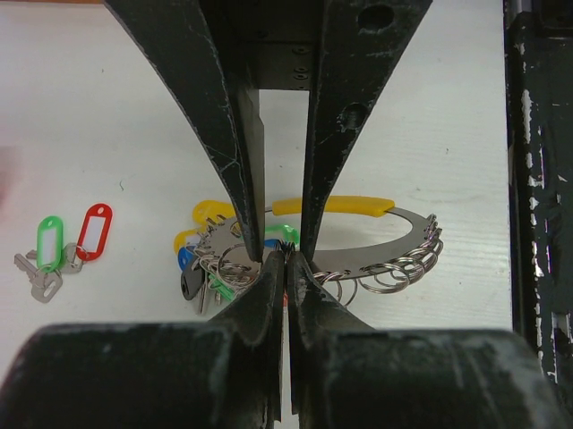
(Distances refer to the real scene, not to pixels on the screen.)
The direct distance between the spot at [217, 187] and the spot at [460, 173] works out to 19 centimetres.
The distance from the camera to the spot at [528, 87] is 27 centimetres.
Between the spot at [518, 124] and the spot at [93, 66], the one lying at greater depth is the spot at [93, 66].
